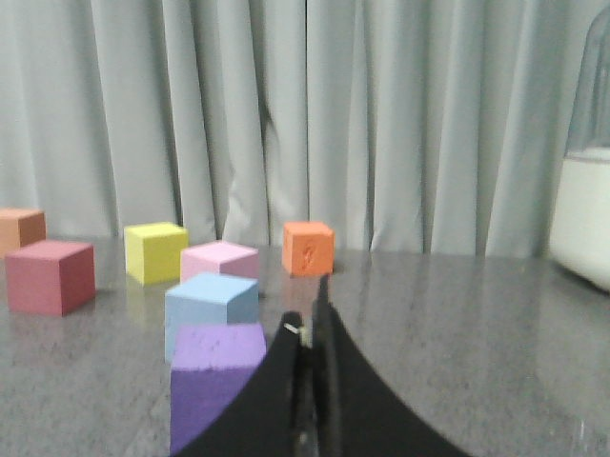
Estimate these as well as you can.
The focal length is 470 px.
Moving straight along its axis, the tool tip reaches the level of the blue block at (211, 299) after 23.2 cm.
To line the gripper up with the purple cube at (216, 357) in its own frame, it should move 5.6 cm to the left and 11.1 cm down.
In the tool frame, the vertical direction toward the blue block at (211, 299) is down.
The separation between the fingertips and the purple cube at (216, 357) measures 18.8 cm.
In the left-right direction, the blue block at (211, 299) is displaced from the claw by 7.8 cm to the left.
